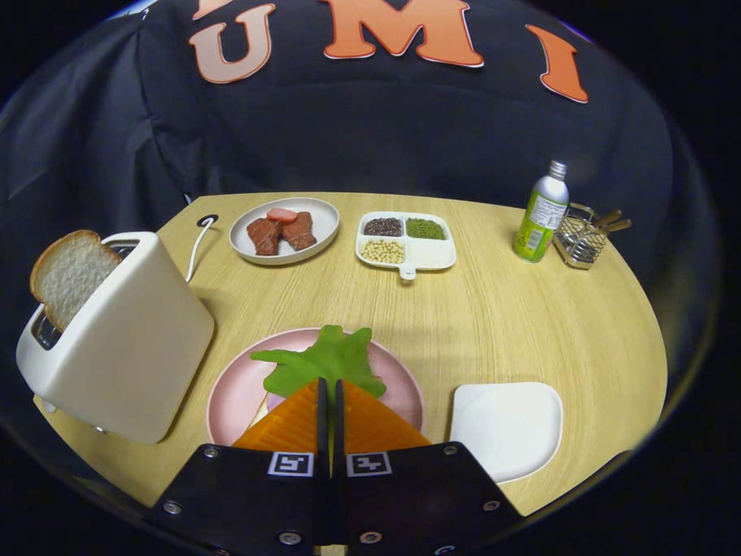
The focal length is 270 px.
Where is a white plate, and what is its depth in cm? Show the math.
Position in the image: (323, 212)
Opposite edges: (230, 241), (338, 221)
Span in pixels = √((338 - 230)² + (241 - 221)²) = 110 px
Actual span ≈ 20.0 cm
Distance from the camera = focal length · actual span / span in pixels = 270 · 20.0 / 110 = 49.1 cm
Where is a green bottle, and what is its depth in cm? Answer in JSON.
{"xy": [550, 196], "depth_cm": 28.0}
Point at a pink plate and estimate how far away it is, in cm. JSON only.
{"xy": [237, 394], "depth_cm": 22.9}
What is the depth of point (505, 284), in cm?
33.7
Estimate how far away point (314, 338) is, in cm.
27.2
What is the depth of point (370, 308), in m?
0.33
